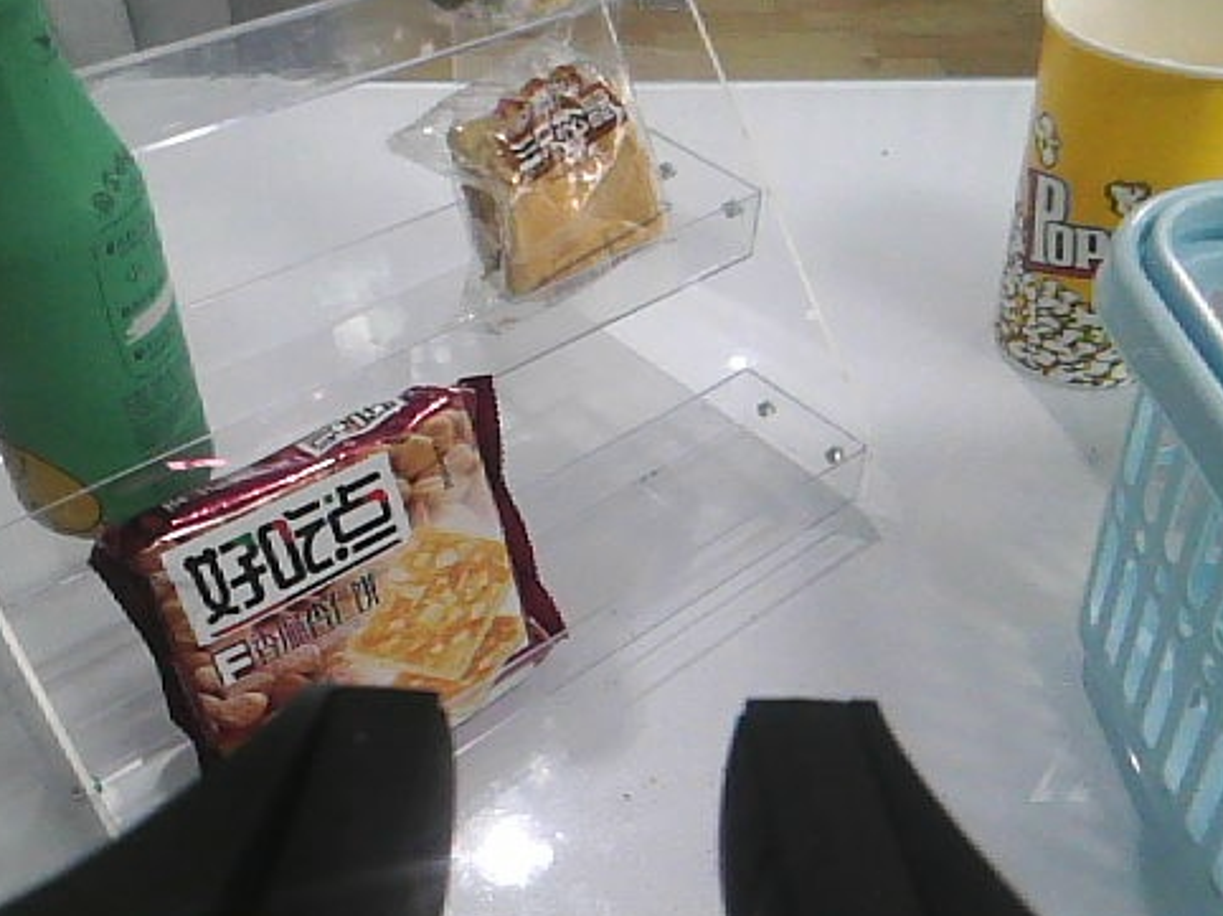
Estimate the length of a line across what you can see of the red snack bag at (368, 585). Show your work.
True span ≈ 13.7 cm
Edge pixels: (163, 683), (518, 514)
Apparent span = √((518 - 163)² + (683 - 514)²) = 393 px
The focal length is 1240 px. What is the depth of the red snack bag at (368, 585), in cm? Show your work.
Depth = focal length · true span / apparent span = 1240 · 13.7 / 393 = 43.2 cm
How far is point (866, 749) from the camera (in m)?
0.105
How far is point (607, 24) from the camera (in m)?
0.512
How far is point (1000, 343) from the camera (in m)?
0.665
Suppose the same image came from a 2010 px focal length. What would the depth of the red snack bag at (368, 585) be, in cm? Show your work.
Depth = focal length · true span / apparent span = 2010 · 13.7 / 393 = 70.1 cm
